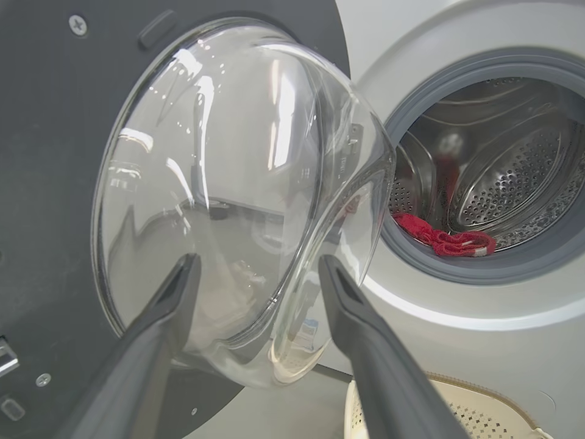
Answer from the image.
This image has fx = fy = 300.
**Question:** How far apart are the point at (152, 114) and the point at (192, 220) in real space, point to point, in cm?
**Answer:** Roughly 5.4 centimetres.

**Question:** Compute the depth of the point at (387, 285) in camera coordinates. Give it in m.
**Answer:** Roughly 0.521 metres.

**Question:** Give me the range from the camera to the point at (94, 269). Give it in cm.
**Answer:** Roughly 13.3 centimetres.

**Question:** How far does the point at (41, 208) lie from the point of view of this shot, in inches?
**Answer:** Roughly 4.3 inches.

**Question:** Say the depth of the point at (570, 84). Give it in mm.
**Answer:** Roughly 349 millimetres.

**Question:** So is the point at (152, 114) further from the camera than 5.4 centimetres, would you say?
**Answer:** Yes.

